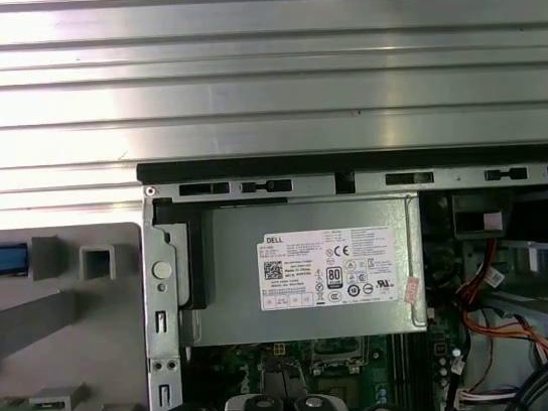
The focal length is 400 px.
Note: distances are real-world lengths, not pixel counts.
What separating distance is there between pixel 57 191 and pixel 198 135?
144 mm

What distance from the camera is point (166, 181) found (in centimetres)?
21.0

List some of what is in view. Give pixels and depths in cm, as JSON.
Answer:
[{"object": "computer case", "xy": [238, 170], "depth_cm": 21.3}, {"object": "grey fixture", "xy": [46, 319], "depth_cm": 30.9}, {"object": "power supply box", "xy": [308, 268], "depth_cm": 22.3}, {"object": "ribbed metal counter", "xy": [258, 73], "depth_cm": 38.8}, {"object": "motherboard", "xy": [338, 360], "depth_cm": 35.4}]

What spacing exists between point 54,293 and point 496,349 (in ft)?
1.303

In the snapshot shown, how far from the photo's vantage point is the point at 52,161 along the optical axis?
371mm

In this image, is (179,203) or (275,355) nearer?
(179,203)

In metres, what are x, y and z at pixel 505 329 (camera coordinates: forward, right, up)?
(0.334, 0.193, -0.104)

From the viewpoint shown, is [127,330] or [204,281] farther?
[127,330]

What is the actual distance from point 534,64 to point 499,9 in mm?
65

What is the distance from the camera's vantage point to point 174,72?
15.08 inches

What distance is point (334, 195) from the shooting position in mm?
220

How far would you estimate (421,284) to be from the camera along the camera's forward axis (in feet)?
0.741

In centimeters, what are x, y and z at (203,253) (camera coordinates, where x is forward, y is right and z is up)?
(21.6, -3.8, -2.6)

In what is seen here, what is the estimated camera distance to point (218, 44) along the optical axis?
38.7 centimetres

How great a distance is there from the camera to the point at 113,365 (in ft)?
1.173

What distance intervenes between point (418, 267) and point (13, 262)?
0.986 feet

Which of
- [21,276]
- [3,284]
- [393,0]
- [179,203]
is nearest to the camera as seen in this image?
[179,203]

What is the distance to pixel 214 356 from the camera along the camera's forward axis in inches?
13.76
